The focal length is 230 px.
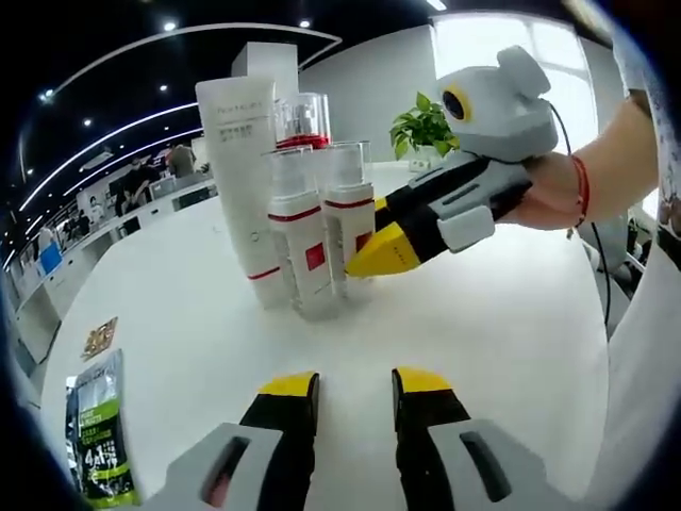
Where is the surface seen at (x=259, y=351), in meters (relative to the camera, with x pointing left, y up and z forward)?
(0.063, -0.057, 0.138)

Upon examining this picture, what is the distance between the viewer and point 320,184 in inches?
5.47

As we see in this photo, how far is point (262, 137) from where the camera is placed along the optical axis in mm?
129

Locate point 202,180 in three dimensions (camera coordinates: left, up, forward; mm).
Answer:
(1945, 1158, 2325)

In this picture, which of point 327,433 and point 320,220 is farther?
point 320,220

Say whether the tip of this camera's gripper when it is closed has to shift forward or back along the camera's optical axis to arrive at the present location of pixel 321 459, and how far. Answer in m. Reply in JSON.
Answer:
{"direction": "back", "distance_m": 0.047}

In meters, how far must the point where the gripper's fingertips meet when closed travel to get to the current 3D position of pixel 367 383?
0.021

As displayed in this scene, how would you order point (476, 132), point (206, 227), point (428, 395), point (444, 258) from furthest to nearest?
point (206, 227)
point (444, 258)
point (476, 132)
point (428, 395)

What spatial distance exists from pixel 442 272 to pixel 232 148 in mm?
208

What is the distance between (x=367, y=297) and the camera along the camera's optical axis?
0.183m

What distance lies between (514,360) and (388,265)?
0.110m

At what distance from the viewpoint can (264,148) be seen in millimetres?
132

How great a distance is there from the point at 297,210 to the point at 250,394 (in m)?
0.114

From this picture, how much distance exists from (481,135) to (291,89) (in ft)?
9.045

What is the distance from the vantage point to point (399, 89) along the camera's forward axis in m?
1.745

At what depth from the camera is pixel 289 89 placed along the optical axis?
188.5 cm

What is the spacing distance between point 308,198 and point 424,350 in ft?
0.394

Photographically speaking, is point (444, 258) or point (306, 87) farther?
point (306, 87)

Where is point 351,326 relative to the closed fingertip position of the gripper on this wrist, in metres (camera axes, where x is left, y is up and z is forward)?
(-0.003, 0.009, 0.032)

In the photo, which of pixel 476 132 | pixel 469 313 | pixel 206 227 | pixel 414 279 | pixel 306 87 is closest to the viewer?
pixel 476 132

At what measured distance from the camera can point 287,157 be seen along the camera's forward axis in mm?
121

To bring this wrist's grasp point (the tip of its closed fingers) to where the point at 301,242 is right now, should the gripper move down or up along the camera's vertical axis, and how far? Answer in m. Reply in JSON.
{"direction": "up", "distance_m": 0.067}

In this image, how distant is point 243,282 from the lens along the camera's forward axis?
21.3 centimetres

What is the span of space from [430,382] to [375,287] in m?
0.109

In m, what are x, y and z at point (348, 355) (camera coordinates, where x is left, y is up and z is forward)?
(0.001, -0.054, 0.135)

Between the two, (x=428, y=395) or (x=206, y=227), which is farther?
(x=206, y=227)

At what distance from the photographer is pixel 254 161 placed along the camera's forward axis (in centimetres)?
13.0
